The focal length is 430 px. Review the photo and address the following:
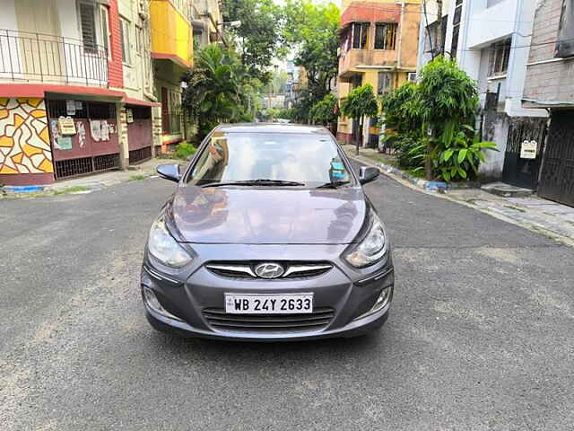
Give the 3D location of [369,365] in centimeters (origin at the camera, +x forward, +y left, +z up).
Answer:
(307, -58, -106)

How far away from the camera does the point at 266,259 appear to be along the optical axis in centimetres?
279

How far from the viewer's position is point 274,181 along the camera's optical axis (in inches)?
156

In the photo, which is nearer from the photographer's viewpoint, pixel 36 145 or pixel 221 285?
pixel 221 285

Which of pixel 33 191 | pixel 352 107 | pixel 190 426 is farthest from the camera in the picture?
pixel 352 107

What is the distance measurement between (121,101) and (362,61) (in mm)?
17053

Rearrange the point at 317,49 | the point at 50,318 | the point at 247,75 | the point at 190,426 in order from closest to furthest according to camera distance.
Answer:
the point at 190,426 → the point at 50,318 → the point at 247,75 → the point at 317,49

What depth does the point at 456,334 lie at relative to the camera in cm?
353

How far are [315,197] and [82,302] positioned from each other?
7.91 feet

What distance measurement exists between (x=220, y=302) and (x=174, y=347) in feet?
2.47

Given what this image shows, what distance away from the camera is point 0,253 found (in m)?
5.54

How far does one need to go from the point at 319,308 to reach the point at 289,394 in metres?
0.57

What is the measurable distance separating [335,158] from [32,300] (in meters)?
3.23

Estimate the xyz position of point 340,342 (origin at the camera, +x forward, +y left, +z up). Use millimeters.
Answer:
(3334, -411, -978)

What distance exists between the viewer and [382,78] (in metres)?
27.0

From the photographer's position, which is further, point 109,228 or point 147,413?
point 109,228

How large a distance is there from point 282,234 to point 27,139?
33.1ft

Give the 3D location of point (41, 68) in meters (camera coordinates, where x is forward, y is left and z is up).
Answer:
(11.23, 6.37, 3.81)

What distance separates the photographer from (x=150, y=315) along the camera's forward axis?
9.95ft

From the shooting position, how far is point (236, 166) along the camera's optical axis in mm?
4180

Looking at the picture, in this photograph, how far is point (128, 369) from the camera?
2.97 m

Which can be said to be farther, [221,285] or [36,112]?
[36,112]

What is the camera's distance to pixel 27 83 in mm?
10875
